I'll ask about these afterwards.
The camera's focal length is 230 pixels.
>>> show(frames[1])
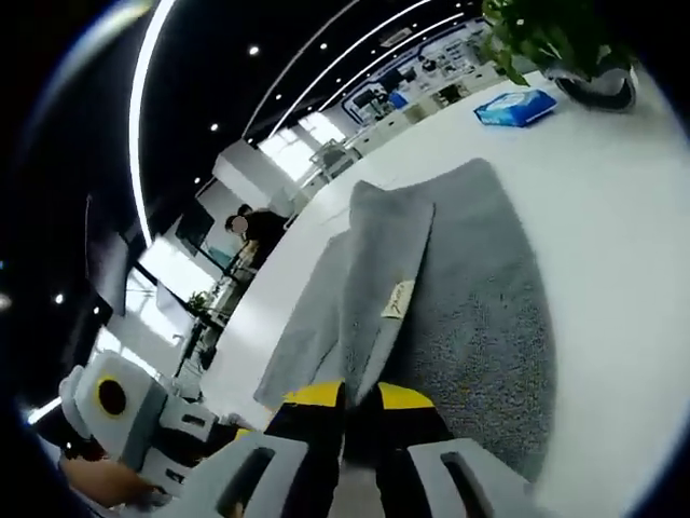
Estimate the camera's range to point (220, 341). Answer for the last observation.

about 72.6 centimetres

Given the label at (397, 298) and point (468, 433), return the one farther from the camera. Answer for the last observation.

the label at (397, 298)

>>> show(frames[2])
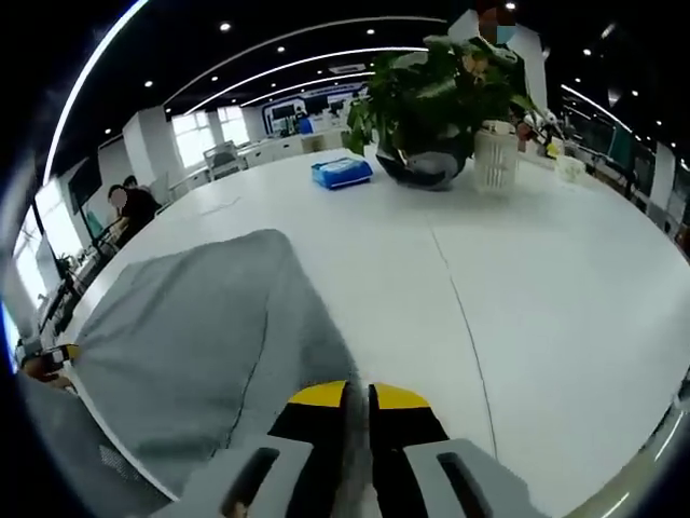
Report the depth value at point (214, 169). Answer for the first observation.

about 357.2 centimetres

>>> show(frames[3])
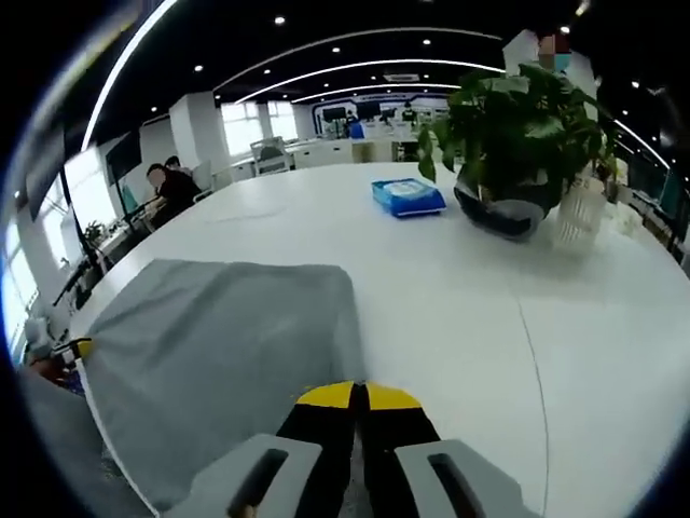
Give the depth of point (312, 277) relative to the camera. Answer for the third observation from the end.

about 41.1 centimetres

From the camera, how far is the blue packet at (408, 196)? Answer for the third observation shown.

about 39.7 centimetres

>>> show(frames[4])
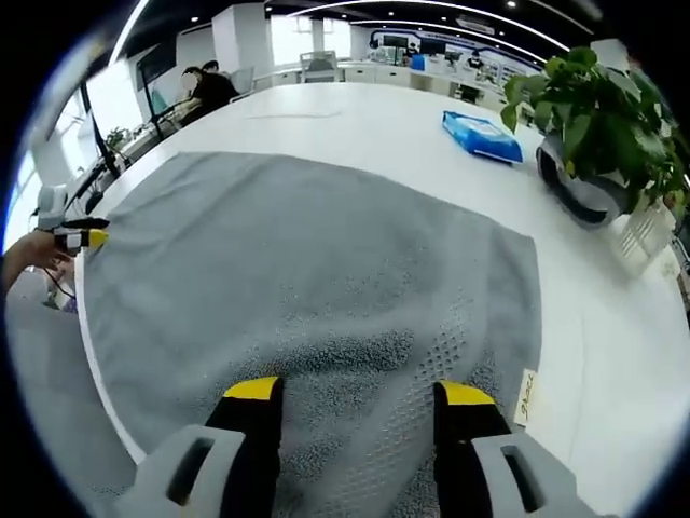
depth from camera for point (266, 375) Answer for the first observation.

about 28.4 centimetres

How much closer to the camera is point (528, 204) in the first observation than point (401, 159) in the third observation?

436.4 centimetres

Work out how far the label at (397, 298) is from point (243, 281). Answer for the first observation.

about 216.6 centimetres

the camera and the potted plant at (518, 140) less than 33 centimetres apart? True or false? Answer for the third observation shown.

true

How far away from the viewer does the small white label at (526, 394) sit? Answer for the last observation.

about 10.5 centimetres

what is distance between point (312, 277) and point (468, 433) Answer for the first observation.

about 35.7 centimetres

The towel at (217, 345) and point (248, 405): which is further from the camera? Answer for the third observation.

the towel at (217, 345)

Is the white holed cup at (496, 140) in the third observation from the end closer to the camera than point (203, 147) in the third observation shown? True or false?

true

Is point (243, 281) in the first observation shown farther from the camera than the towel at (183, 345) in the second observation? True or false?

true

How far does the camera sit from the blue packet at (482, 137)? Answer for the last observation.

about 27.0 centimetres

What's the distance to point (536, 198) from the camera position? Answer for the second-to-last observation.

about 24.0 centimetres

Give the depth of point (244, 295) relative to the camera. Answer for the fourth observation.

about 15.1 centimetres

